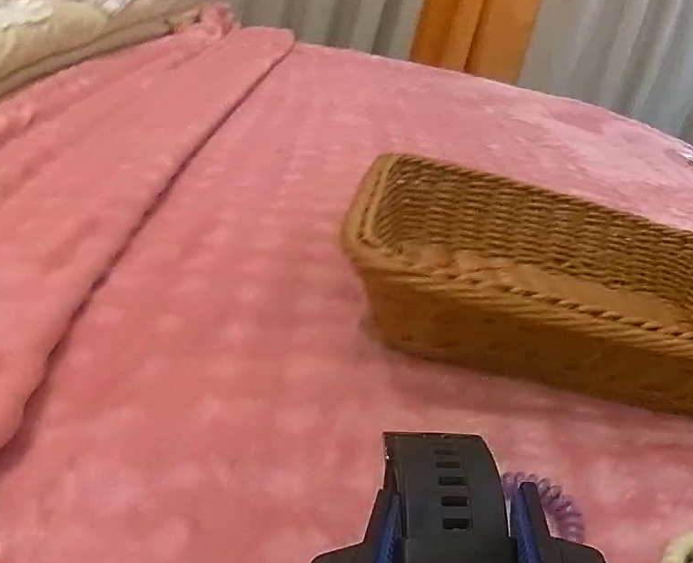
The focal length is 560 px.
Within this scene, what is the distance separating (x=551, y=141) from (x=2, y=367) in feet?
2.743

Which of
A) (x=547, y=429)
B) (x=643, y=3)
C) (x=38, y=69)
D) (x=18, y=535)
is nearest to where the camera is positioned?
(x=18, y=535)

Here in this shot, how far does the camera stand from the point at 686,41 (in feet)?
5.965

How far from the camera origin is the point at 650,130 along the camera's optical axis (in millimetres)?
1338

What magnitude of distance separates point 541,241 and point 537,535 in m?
0.334

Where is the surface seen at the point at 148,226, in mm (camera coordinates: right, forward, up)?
(-137, 368, 40)

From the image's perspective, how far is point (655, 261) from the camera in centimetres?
39.0

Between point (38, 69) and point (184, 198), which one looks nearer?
point (184, 198)

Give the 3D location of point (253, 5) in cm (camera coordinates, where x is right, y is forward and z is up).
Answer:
(-37.0, 183.0, 99.1)

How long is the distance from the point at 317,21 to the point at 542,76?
0.864 meters

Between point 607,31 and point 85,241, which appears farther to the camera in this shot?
point 607,31

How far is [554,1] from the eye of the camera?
5.970 feet

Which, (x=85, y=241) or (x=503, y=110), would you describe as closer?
(x=85, y=241)

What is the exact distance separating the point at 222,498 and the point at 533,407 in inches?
6.32

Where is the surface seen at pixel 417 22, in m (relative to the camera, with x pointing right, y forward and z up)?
(0.212, 1.856, 0.940)

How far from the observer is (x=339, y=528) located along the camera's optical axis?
18.9 centimetres

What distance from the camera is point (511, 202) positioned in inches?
15.55

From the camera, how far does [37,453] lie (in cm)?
19.4

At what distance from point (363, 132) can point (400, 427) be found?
48.2 cm

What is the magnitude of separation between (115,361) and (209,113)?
411 millimetres

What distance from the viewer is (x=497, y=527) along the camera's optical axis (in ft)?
0.323

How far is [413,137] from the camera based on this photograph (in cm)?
67.4

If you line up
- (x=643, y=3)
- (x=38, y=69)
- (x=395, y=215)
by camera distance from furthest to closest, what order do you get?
(x=643, y=3), (x=38, y=69), (x=395, y=215)
